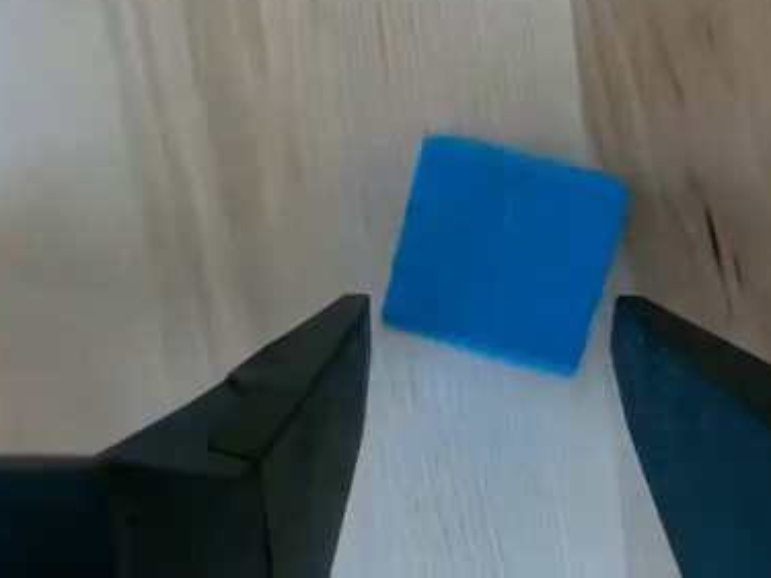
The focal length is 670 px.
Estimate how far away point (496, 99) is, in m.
0.12
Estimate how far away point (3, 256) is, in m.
0.14
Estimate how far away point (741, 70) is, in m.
0.12
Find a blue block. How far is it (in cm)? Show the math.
Pixel: (512, 214)
Edge pixels: (403, 228), (604, 280)
Apparent size = sqrt((604 - 403)^2 + (280 - 228)^2) = 208 px
True size ≈ 3.4 cm
Distance from the camera = focal length * true size / apparent size = 670 * 3.4 / 208 = 11.0 cm
